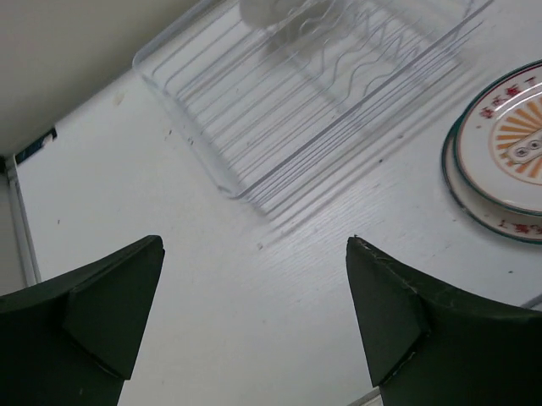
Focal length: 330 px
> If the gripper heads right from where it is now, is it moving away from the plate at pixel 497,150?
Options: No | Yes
No
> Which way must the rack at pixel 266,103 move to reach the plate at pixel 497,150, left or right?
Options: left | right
right
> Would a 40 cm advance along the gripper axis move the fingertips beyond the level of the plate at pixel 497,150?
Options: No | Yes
Yes
